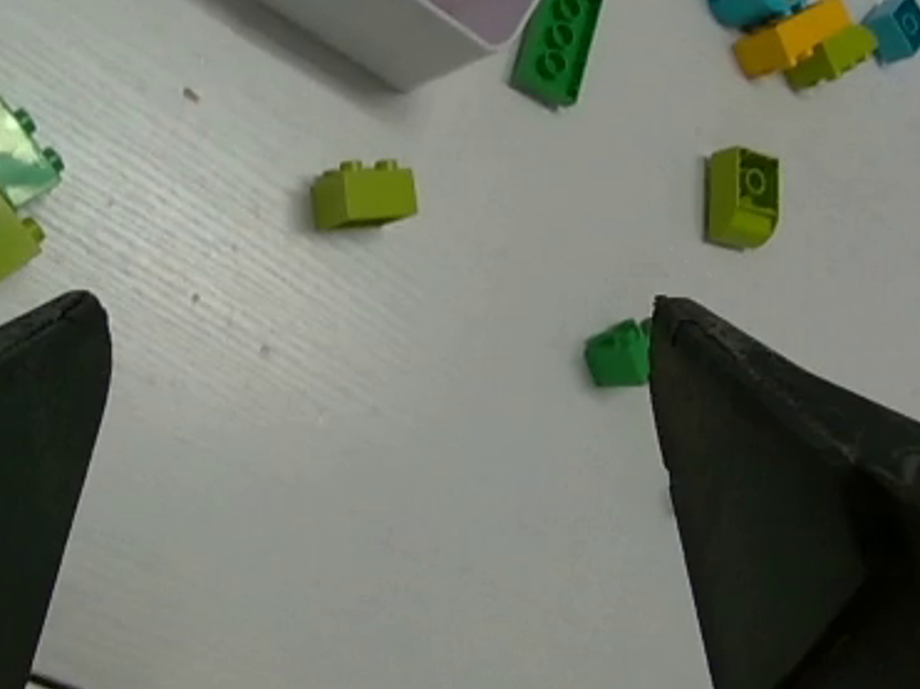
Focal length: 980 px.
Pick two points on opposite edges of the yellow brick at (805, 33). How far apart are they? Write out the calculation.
Physical size ≈ 7.0 cm
Edges: (739, 65), (846, 14)
Apparent size = √((846 − 739)² + (65 − 14)²) = 119 px
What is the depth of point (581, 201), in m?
0.475
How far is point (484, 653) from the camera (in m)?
0.409
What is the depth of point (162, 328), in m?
0.366
